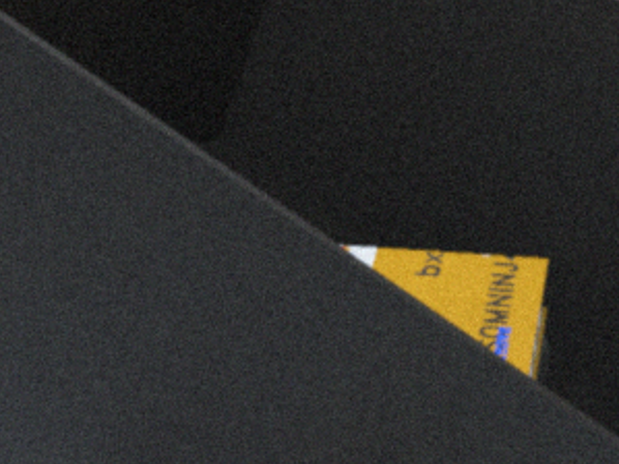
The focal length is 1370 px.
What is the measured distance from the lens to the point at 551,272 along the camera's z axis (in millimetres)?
857

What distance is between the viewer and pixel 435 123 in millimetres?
879

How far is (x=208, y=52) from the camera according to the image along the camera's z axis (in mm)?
909

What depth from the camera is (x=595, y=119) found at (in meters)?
0.818

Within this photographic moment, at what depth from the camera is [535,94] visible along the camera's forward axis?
0.836 metres

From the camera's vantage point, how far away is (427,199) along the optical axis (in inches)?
35.26

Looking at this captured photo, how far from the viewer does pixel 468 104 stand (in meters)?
0.863

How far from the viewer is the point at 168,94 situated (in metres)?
0.899

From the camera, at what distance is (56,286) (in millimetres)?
533
